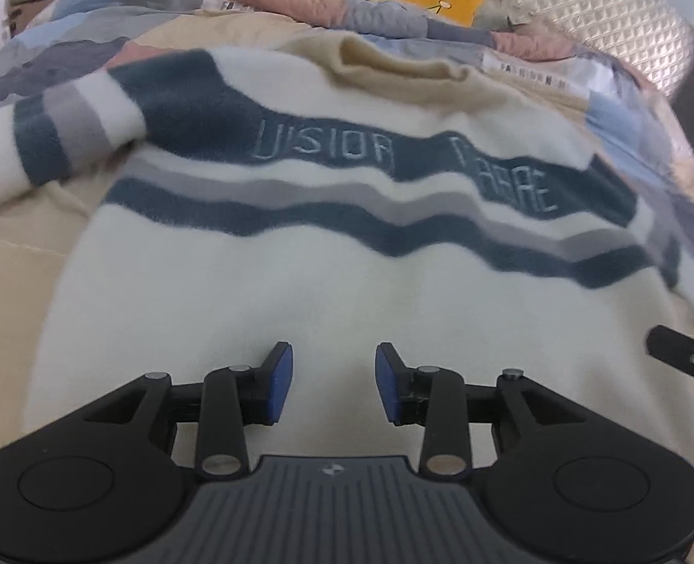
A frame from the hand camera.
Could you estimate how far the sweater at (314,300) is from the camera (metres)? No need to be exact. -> 0.21 metres
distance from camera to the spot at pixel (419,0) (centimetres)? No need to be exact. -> 72 centimetres
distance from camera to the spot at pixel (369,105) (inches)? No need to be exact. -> 15 inches
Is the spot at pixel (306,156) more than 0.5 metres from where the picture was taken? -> no
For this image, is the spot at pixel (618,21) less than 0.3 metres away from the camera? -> no
